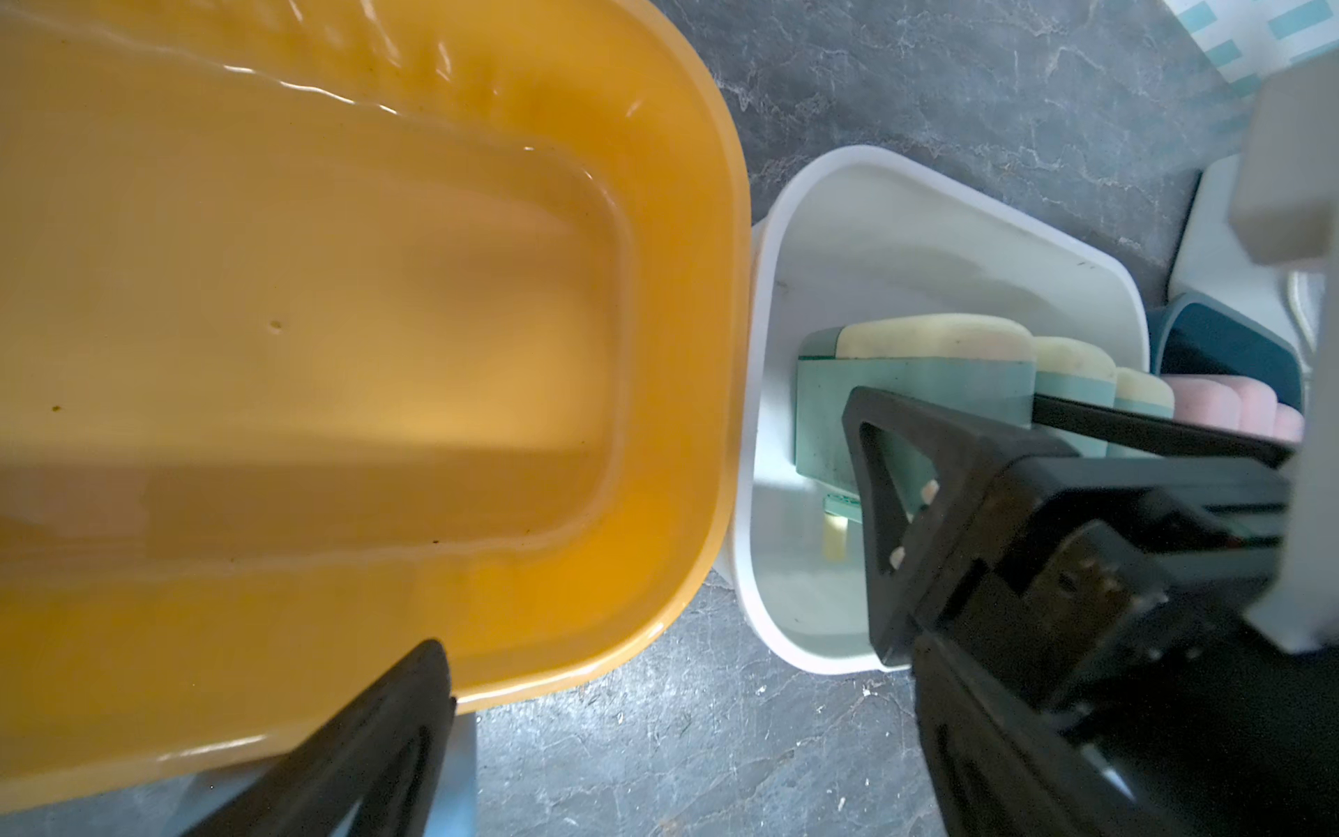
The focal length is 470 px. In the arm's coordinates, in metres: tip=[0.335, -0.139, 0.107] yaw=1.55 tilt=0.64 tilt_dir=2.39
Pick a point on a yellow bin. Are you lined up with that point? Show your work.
Yellow bin: pixel (374, 234)
Going straight down, the gripper lands at: (603, 587)
Offset right in the image ≈ -0.060 m
Offset up in the image ≈ 0.100 m
Image right, in the arm's axes = (cos(yaw), sin(yaw)) = (cos(1.55), sin(1.55)) = (0.021, 1.000)
Image up, in the arm's axes = (-sin(yaw), cos(yaw)) = (-1.000, 0.021)
Move = offset right * image right + offset up * image up = -0.060 * (0.021, 1.000) + 0.100 * (-1.000, 0.021) = (-0.101, -0.058) m
Goal = tip + move = (0.335, -0.139) + (-0.101, -0.058) = (0.234, -0.197) m
Length of the move = sqrt((-0.101)^2 + (-0.058)^2) = 0.116 m
Lined up (within 0.02 m)? 0.116 >= 0.02, so no
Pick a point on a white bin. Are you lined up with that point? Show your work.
White bin: pixel (876, 239)
Going straight down, the gripper lands at: (603, 587)
Offset right in the image ≈ 0.130 m
Offset up in the image ≈ 0.118 m
Image right, in the arm's axes = (cos(yaw), sin(yaw)) = (cos(1.55), sin(1.55)) = (0.021, 1.000)
Image up, in the arm's axes = (-sin(yaw), cos(yaw)) = (-1.000, 0.021)
Move = offset right * image right + offset up * image up = 0.130 * (0.021, 1.000) + 0.118 * (-1.000, 0.021) = (-0.115, 0.132) m
Goal = tip + move = (0.335, -0.139) + (-0.115, 0.132) = (0.220, -0.007) m
Length of the move = sqrt((-0.115)^2 + 0.132^2) = 0.175 m
Lined up (within 0.02 m)? 0.175 >= 0.02, so no
